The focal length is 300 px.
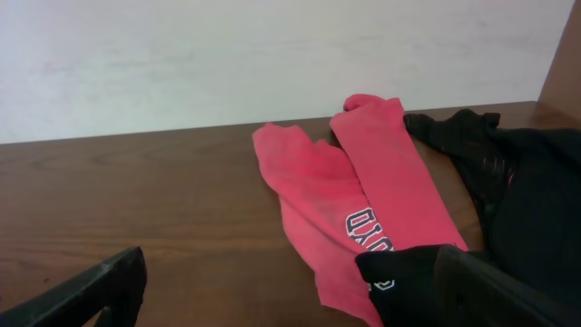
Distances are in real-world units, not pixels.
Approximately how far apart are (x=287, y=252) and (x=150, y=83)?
0.440m

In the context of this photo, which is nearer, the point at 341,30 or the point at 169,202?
the point at 169,202

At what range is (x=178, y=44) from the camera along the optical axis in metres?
0.528

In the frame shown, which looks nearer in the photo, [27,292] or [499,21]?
[27,292]

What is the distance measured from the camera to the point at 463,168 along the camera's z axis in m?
0.413

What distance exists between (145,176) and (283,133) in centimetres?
22.9

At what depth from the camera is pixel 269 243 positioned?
0.326 metres

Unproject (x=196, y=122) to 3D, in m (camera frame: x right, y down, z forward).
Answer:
(-0.188, -0.083, 0.606)

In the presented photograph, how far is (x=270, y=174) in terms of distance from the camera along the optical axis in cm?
41.4

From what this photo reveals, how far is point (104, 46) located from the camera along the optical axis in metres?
0.529

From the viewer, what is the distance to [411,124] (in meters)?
0.514

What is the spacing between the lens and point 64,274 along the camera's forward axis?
1.011 ft

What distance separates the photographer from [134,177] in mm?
464

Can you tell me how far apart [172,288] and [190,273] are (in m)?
0.021

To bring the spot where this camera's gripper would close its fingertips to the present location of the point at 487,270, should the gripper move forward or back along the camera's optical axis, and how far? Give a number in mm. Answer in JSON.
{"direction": "back", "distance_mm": 18}

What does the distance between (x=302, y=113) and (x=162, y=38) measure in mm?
292

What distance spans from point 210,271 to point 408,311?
18.8 centimetres

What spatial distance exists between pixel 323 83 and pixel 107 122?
44.7 centimetres

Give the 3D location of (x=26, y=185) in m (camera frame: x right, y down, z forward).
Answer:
(-0.417, 0.037, 0.465)

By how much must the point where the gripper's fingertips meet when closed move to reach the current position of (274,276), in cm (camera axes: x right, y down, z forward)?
(-1.3, 7.8, 19.5)

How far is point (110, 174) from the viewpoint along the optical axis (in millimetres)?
478

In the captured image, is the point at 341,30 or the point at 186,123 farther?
the point at 186,123

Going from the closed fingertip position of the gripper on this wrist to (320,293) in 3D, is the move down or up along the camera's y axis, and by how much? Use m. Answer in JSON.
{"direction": "down", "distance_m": 0.084}

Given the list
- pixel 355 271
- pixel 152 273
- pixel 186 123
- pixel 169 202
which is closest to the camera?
pixel 355 271

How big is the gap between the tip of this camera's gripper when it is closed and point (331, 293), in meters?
0.190

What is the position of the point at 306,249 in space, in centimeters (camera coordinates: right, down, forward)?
(1.9, 9.0, 30.4)

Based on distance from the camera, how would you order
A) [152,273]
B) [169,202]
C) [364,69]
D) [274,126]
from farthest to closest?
1. [364,69]
2. [274,126]
3. [169,202]
4. [152,273]
